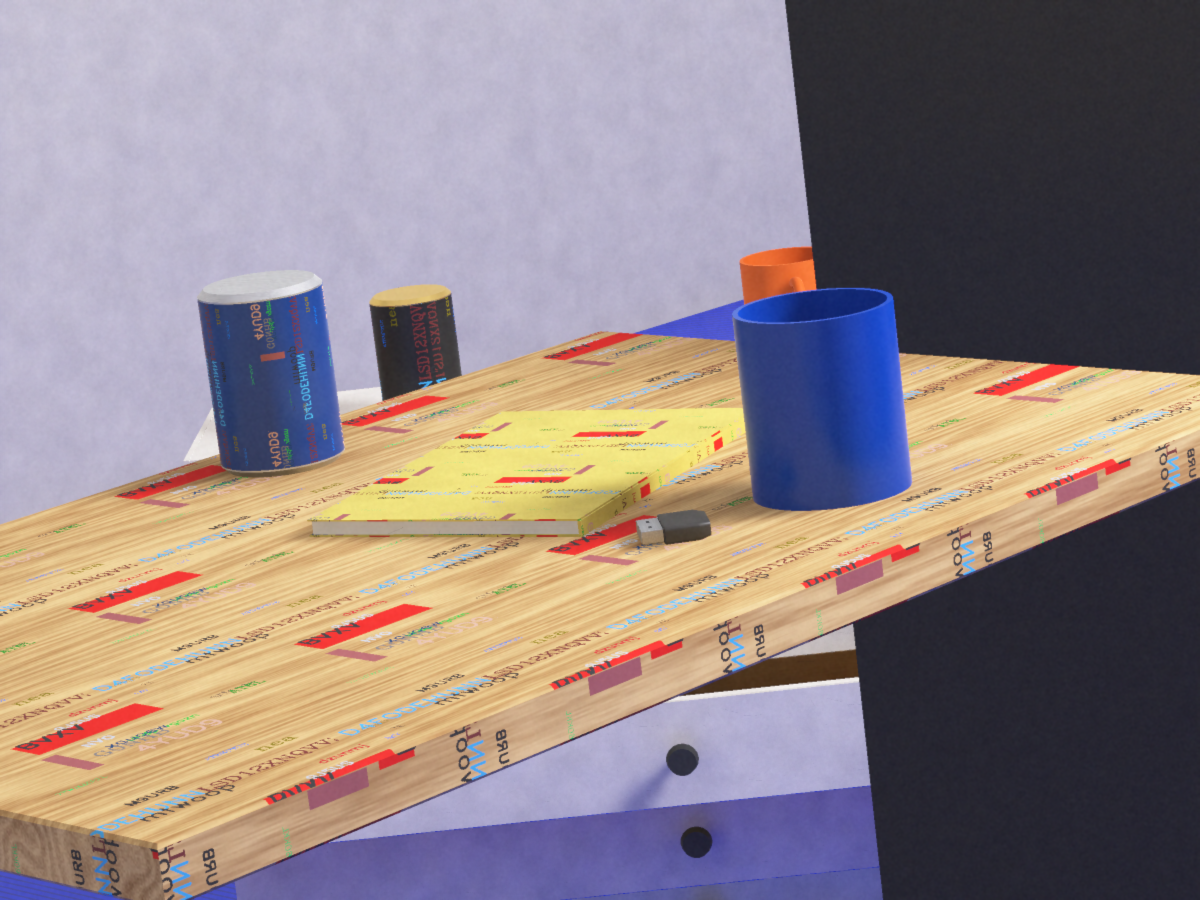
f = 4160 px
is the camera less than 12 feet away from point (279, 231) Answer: nope
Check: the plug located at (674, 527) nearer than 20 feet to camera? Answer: yep
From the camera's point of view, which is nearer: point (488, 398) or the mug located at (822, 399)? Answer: mug located at (822, 399)
